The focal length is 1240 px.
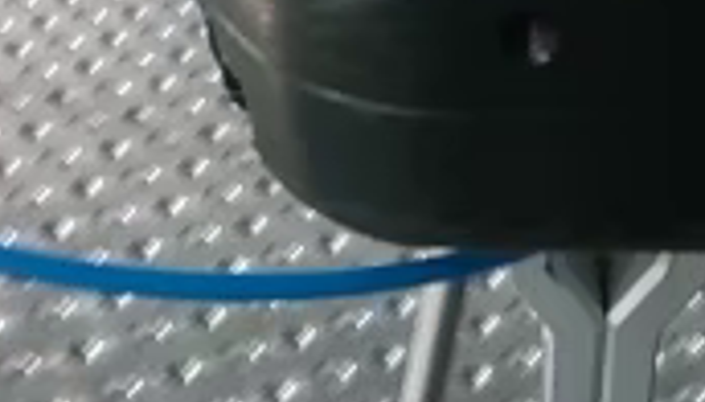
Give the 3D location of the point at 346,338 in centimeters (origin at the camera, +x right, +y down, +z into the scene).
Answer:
(-0.2, 3.1, 27.8)

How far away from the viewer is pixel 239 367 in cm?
26.5

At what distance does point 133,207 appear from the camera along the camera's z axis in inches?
12.25

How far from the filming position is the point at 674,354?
11.49 inches

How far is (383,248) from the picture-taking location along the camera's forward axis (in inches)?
12.21

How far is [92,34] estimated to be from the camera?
38.5 cm

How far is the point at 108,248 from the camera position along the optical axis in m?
0.29

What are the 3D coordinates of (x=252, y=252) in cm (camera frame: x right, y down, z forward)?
(-2.4, 1.2, 30.1)

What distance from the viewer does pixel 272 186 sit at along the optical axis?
13.00 inches

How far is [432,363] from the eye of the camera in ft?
0.76

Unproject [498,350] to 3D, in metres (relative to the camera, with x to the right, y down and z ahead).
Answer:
(0.033, 0.034, 0.282)

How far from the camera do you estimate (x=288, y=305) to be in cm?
28.5
